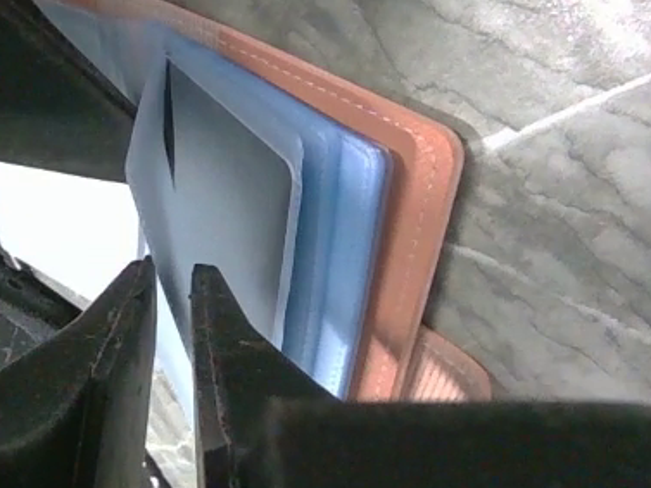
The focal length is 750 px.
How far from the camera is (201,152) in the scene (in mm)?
161

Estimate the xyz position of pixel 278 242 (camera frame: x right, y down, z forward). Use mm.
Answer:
(-10, 0, 155)

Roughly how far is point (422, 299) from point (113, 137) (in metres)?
0.08

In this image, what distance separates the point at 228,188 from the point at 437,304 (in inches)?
1.93

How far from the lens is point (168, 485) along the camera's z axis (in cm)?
26.7

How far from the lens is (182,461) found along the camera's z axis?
0.827 ft

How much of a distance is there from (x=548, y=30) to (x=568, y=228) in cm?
3.0

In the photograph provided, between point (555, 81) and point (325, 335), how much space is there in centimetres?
7.0

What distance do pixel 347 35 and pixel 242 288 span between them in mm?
63

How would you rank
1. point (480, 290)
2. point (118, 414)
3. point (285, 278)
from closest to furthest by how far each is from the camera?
1. point (118, 414)
2. point (480, 290)
3. point (285, 278)

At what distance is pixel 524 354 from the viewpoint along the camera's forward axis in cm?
13.6

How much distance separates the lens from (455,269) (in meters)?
0.14

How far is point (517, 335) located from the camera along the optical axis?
0.14 m

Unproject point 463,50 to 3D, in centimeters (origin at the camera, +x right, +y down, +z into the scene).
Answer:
(2.1, -3.0, 11.9)

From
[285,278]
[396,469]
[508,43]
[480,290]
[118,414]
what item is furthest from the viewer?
[285,278]

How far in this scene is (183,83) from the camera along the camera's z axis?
15.8cm

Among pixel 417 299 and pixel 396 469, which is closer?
pixel 396 469

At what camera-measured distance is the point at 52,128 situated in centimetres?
16.5

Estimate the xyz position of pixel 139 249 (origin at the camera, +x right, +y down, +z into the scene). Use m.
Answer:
(-0.051, 0.002, 0.200)

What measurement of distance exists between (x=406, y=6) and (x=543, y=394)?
69 mm

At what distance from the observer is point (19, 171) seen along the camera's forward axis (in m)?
0.24

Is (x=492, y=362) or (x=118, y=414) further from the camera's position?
(x=492, y=362)

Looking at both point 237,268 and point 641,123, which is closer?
point 641,123
